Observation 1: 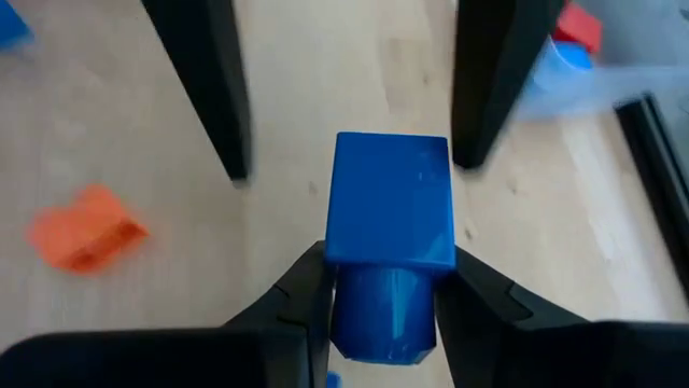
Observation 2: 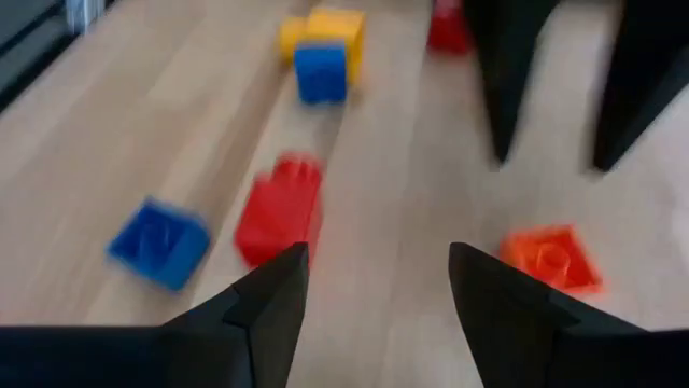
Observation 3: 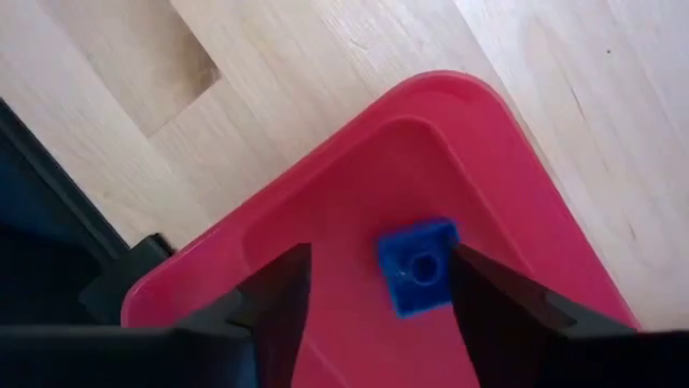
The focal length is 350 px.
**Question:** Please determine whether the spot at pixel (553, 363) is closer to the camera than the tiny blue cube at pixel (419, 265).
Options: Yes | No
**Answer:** Yes

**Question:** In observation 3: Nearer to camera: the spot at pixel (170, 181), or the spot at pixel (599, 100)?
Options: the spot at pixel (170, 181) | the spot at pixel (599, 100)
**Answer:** the spot at pixel (599, 100)

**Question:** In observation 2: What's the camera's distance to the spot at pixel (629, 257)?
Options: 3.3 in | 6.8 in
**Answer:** 6.8 in

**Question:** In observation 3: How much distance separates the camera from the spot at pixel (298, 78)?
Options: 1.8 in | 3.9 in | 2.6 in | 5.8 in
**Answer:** 5.8 in

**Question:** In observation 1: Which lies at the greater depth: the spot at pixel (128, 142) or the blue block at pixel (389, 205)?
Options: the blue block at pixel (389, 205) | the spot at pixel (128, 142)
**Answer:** the spot at pixel (128, 142)

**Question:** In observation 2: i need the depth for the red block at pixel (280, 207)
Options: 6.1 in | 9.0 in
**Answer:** 6.1 in

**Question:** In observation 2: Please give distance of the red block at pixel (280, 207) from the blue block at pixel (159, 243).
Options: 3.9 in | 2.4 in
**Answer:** 2.4 in

